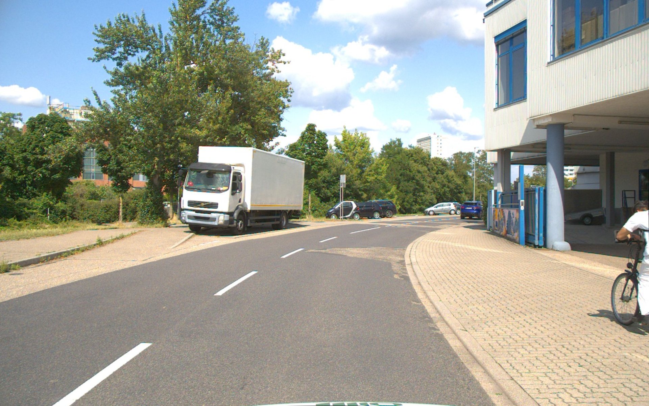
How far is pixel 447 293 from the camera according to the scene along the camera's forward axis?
9674 mm

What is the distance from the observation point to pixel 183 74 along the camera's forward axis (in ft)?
78.2

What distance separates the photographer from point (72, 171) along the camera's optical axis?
128 feet

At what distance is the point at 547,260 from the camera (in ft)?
49.4

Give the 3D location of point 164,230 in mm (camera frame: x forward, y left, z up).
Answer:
(23554, 7130, -1254)

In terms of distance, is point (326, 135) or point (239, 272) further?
point (326, 135)

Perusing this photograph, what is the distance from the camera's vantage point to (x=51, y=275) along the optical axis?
1045cm

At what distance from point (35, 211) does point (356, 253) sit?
93.6 ft

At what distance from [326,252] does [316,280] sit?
6103mm

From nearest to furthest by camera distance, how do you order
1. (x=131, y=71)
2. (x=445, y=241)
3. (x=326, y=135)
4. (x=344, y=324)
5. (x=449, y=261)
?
(x=344, y=324), (x=449, y=261), (x=445, y=241), (x=131, y=71), (x=326, y=135)

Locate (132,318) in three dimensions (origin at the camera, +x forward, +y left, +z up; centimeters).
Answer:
(694, 251, -144)

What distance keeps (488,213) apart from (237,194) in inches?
545

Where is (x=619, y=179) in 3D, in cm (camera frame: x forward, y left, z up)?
(3154, -1675, 112)

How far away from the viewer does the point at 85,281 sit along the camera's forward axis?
32.3 feet

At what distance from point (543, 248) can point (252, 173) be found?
1183 centimetres

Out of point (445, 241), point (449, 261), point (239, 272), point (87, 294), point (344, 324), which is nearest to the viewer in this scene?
point (344, 324)

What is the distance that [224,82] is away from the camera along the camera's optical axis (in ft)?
87.4

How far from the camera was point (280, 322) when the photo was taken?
6975 millimetres

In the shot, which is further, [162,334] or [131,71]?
[131,71]

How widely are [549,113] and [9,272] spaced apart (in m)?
15.9

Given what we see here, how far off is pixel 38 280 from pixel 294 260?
618 cm

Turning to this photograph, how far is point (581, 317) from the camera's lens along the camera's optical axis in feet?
24.9

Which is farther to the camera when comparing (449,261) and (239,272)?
(449,261)
